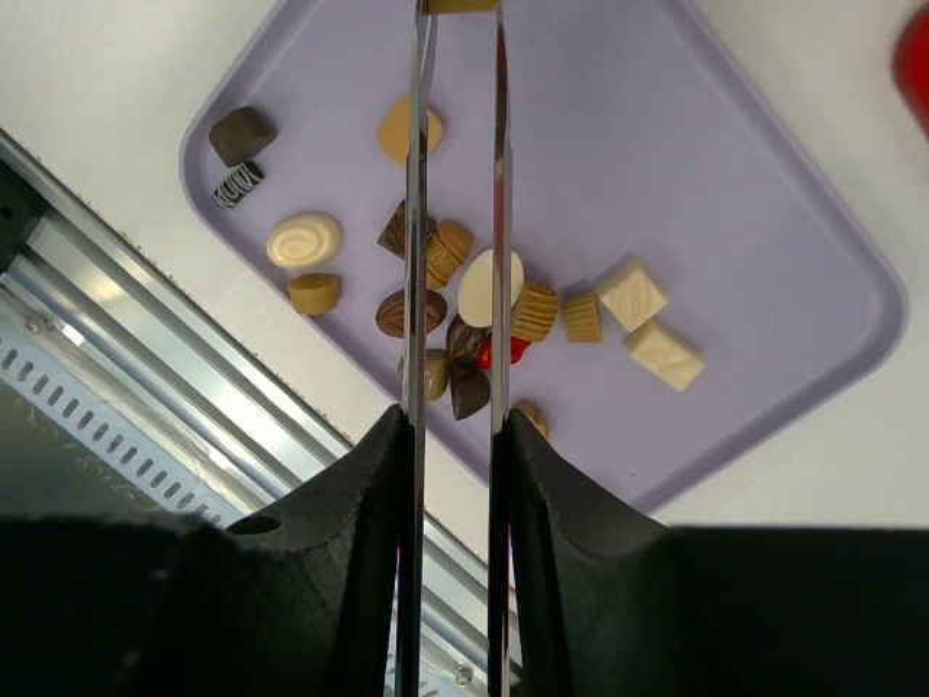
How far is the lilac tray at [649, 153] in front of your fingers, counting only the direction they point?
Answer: Approximately 14.9 centimetres.
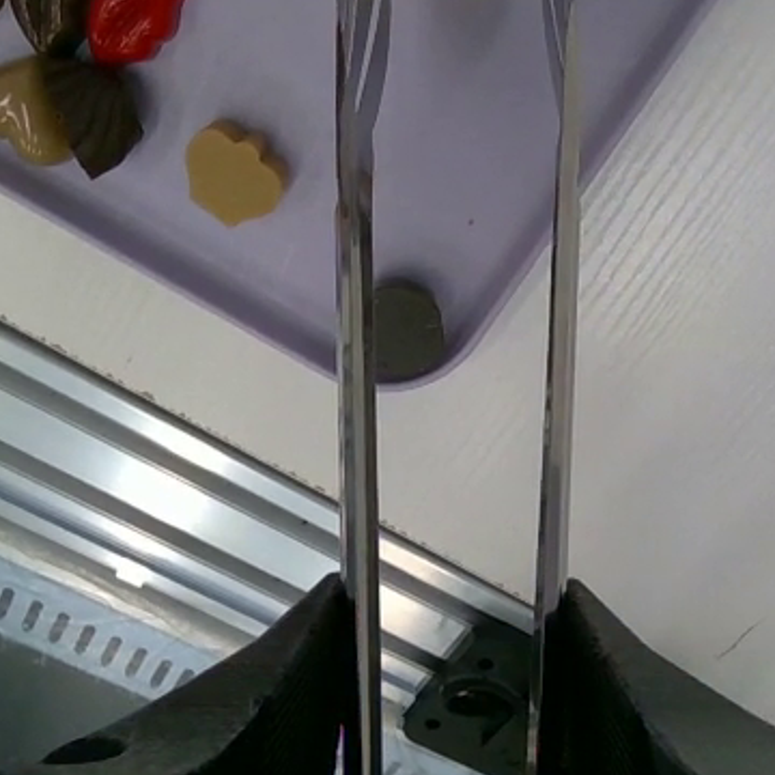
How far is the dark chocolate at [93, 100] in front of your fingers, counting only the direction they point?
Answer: Approximately 13.3 centimetres.
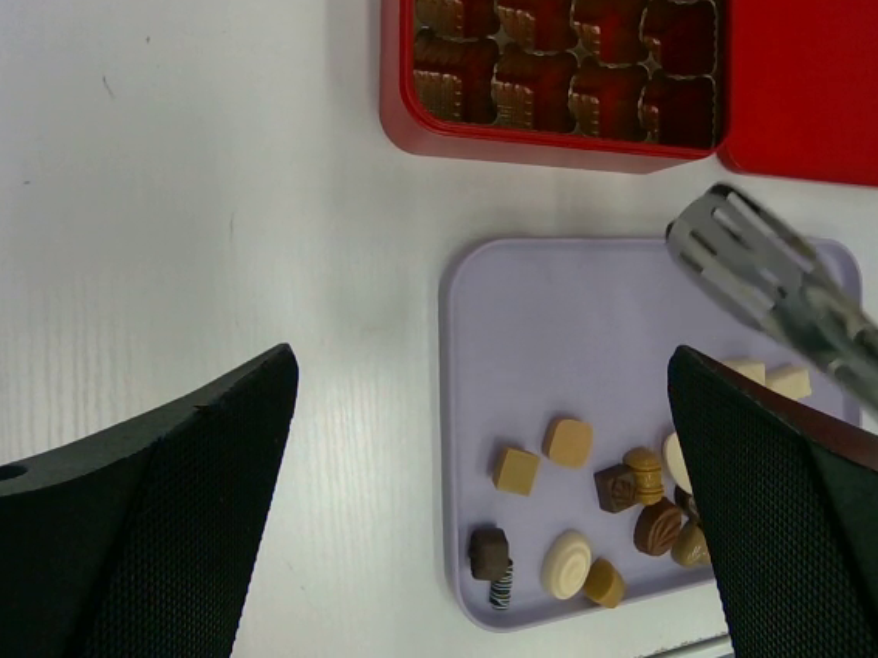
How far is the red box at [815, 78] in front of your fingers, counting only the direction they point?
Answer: Approximately 30.4 centimetres.
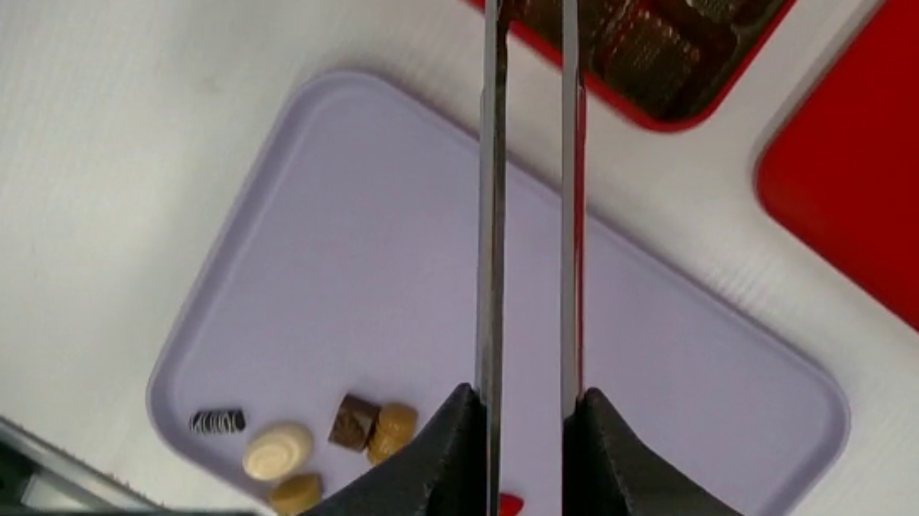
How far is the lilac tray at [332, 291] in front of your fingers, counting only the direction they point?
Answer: Approximately 13.8 centimetres.
